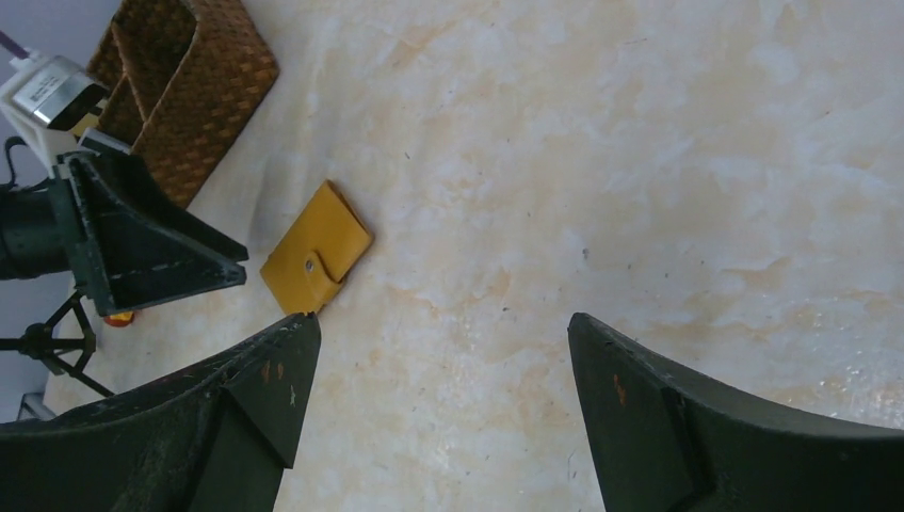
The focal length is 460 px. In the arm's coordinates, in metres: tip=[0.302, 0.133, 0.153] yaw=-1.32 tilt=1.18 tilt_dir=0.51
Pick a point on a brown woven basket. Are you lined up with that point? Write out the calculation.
Brown woven basket: pixel (187, 111)
Going straight down, the gripper lands at: (573, 344)
Offset right in the image ≈ -0.331 m
Offset up in the image ≈ 0.220 m
Image right, in the arm's axes = (cos(yaw), sin(yaw)) = (cos(-1.32), sin(-1.32)) = (0.248, -0.969)
Image up, in the arm's axes = (-sin(yaw), cos(yaw)) = (0.969, 0.248)
Move = offset right · image right + offset up · image up = -0.331 · (0.248, -0.969) + 0.220 · (0.969, 0.248) = (0.131, 0.375) m
New position = tip + move = (0.302, 0.133) + (0.131, 0.375) = (0.433, 0.508) m
Length of the move = √(0.131² + 0.375²) = 0.397 m
Lined up (within 0.02 m)? 0.397 ≥ 0.02, so no
